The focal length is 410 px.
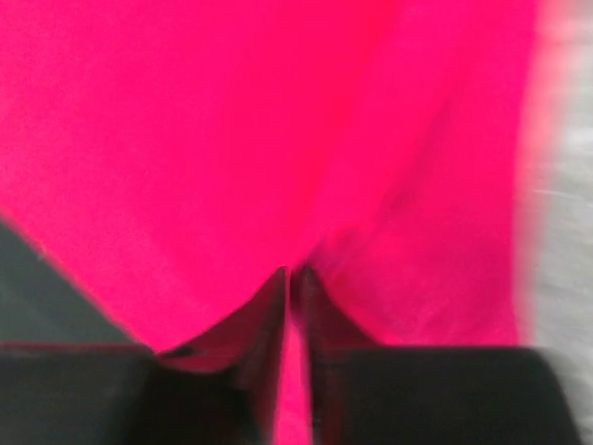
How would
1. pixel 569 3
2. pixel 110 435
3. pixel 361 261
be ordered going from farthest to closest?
pixel 361 261, pixel 569 3, pixel 110 435

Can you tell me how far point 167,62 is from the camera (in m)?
0.202

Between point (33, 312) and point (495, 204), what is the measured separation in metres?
0.325

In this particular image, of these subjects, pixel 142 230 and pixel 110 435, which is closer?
pixel 110 435

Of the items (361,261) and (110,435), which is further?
(361,261)

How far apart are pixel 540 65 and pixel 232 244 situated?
0.592 feet

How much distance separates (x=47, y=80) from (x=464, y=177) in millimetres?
222

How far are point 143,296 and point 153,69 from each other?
0.152 metres

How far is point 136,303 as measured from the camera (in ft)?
0.938

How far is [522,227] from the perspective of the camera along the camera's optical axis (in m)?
0.208

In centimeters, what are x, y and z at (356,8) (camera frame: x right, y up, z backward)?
(2.6, 9.1, -17.2)

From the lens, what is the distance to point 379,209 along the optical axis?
0.211 m

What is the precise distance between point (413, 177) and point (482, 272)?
2.90 inches

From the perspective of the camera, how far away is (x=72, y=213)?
0.846ft

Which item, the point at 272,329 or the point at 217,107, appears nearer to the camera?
the point at 272,329

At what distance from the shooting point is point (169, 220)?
0.809ft

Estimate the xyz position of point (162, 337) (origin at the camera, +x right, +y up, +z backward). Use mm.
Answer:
(-97, -84, -298)

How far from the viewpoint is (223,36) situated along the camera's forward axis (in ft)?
0.625

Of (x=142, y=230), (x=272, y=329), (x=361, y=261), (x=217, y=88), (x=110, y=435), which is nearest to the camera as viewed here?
(x=110, y=435)

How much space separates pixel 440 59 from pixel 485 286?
0.426 ft

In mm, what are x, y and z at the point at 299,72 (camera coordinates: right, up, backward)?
(2, 70, -192)

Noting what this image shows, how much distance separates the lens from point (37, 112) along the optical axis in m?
0.228

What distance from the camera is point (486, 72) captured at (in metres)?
0.173
